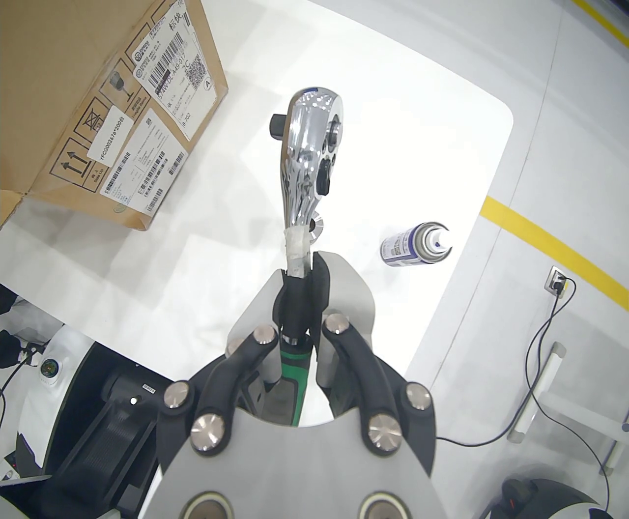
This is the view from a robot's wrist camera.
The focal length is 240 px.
Q1. Please report the distance between the lens and the box near (108, 112). Reply in plain English.
A1. Close to 0.188 meters.

Q2. Please report the distance between the lens and point (169, 83). Reply in plain English.
A2. Close to 0.234 meters.

Q3. Please report the distance between the lens and the small spray can near (414, 245). Reply in plain English.
A3. Close to 0.246 meters.

Q4. Please report the distance between the lens and the ratchet wrench near (309, 161). Reply in plain English.
A4. Close to 0.102 meters.

Q5. Please report the distance between the lens and point (326, 348). Reply in plain English.
A5. Close to 0.085 meters.

